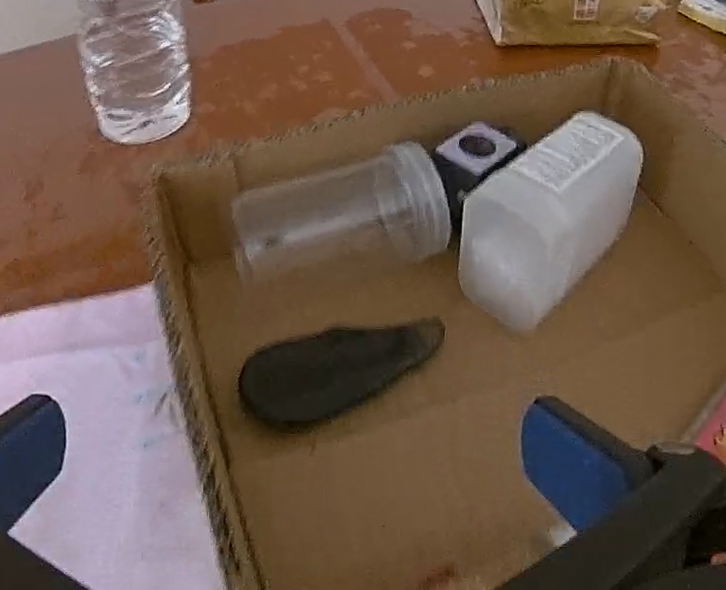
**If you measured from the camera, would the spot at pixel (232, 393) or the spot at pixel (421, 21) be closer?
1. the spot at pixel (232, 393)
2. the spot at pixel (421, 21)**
1.

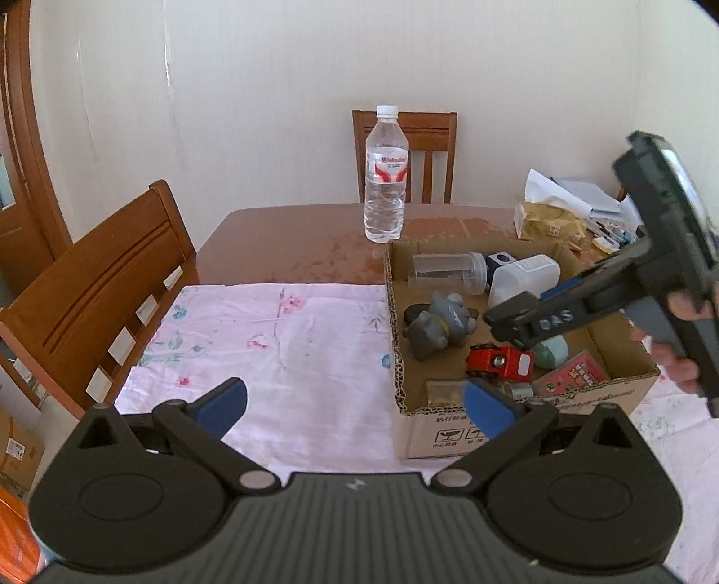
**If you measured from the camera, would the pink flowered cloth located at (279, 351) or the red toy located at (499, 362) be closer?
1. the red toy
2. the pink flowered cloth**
1.

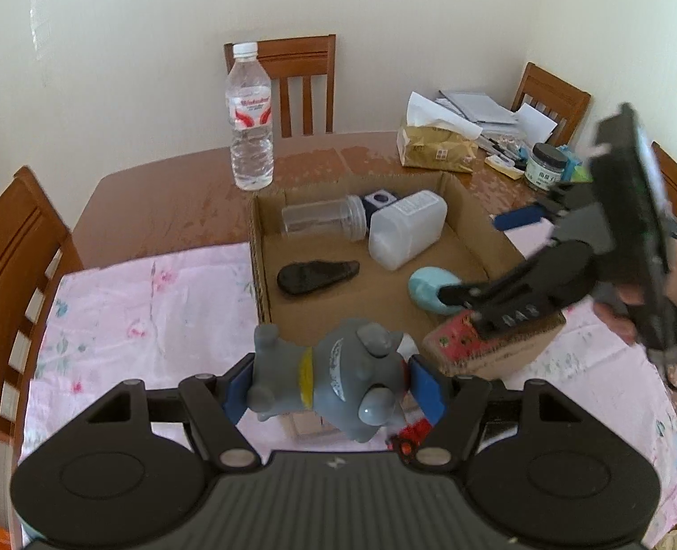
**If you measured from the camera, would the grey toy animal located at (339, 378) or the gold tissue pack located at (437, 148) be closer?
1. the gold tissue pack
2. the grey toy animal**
2.

